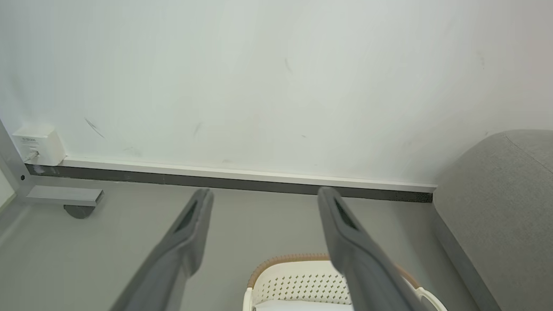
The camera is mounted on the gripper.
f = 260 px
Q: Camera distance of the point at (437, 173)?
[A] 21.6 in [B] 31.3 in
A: [B] 31.3 in
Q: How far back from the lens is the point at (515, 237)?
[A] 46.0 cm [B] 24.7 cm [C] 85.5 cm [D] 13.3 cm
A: [A] 46.0 cm
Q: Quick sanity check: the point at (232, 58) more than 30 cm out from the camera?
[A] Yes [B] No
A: [A] Yes
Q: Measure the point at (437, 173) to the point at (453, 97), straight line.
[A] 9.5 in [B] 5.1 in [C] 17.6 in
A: [A] 9.5 in
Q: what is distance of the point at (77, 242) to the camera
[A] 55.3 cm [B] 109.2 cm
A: [A] 55.3 cm
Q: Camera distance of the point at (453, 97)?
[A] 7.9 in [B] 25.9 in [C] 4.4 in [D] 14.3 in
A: [B] 25.9 in
